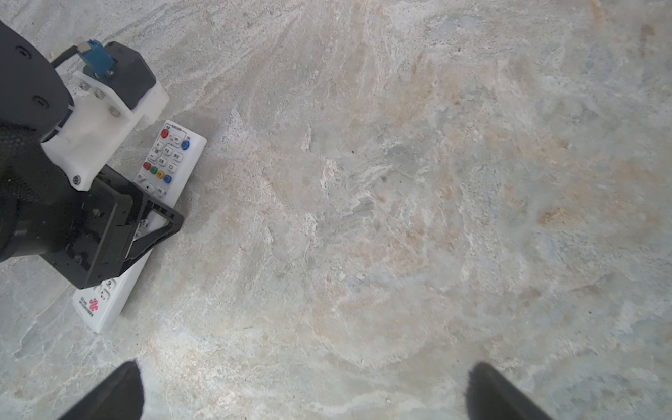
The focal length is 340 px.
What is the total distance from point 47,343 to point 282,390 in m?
0.23

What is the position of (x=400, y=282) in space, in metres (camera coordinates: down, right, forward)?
(0.057, 0.053, 0.300)

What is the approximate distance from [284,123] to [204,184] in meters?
0.10

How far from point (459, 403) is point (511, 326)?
0.231 feet

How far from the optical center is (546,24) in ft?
1.06

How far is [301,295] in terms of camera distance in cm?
30.3

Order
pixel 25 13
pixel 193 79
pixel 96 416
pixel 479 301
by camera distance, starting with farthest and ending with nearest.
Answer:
1. pixel 25 13
2. pixel 193 79
3. pixel 479 301
4. pixel 96 416

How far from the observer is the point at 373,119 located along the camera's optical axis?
321 mm

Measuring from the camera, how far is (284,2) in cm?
34.4

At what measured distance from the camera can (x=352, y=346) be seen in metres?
0.29

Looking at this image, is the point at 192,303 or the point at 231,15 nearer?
the point at 192,303

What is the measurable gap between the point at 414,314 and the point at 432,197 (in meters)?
0.09

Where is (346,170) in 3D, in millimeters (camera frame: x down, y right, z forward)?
(-35, 7, 316)

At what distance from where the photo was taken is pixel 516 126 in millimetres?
312

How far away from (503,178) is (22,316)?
470mm

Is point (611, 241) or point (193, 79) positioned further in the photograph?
point (193, 79)

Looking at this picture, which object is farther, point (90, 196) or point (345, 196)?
point (345, 196)

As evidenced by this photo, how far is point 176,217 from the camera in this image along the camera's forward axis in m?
0.30

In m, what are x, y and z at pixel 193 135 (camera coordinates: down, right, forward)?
(-0.068, -0.139, 0.315)

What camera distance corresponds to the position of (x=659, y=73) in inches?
12.25

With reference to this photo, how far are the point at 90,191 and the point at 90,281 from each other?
5.7cm

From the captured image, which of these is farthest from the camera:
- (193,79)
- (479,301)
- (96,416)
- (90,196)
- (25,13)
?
(25,13)

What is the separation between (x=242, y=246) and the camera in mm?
312
